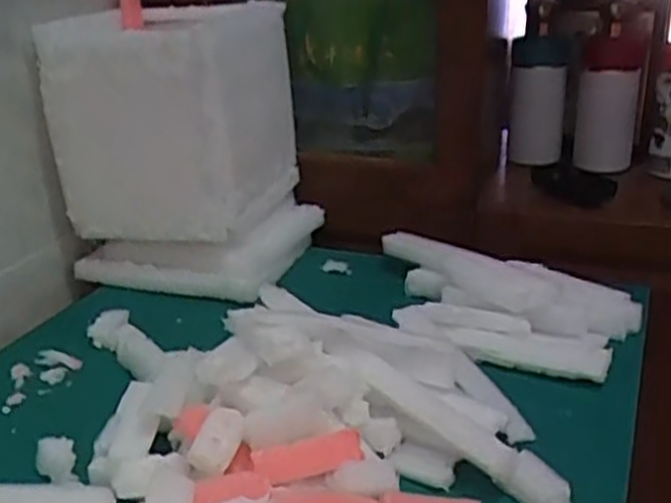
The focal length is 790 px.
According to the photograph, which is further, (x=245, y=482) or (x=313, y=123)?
(x=313, y=123)

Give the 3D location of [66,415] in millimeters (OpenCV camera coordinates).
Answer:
(-226, 137, 661)

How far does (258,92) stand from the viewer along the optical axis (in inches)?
32.66

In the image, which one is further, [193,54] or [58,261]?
[58,261]

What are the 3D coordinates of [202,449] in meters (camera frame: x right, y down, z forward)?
(-0.092, 0.138, 0.551)

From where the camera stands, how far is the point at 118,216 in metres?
0.834

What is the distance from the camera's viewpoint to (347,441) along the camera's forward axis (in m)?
0.549

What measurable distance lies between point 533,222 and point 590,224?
6.4 centimetres

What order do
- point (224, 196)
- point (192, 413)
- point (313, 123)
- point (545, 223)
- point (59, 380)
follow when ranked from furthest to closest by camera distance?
point (313, 123) → point (545, 223) → point (224, 196) → point (59, 380) → point (192, 413)

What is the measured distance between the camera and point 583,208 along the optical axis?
2.996 ft

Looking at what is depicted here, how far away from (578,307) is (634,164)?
326 millimetres

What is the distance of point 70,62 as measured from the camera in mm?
762

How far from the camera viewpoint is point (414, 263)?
858mm

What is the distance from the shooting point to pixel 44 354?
73.9 centimetres

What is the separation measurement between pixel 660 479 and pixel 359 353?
543 mm

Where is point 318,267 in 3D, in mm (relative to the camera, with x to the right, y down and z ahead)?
(-20, 18, 916)

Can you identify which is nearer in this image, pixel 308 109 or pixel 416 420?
pixel 416 420

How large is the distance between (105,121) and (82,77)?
4.7 centimetres

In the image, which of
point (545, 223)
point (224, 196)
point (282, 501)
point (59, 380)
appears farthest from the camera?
point (545, 223)

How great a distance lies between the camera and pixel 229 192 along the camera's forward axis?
0.820 meters

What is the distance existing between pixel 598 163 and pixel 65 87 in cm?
85.1

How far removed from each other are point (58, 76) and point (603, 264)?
0.626m

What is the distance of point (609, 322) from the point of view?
756 millimetres
